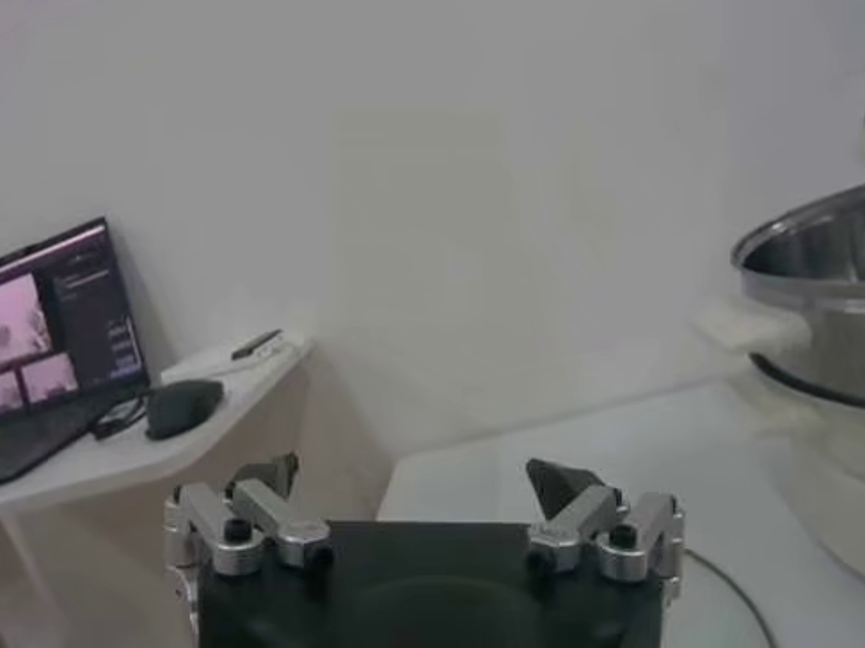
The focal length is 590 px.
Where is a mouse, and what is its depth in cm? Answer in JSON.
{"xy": [185, 402], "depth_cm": 57.4}
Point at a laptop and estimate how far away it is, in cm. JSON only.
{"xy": [36, 315], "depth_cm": 87.6}
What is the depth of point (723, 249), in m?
0.678
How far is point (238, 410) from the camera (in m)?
0.604
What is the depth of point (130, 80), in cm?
78.1
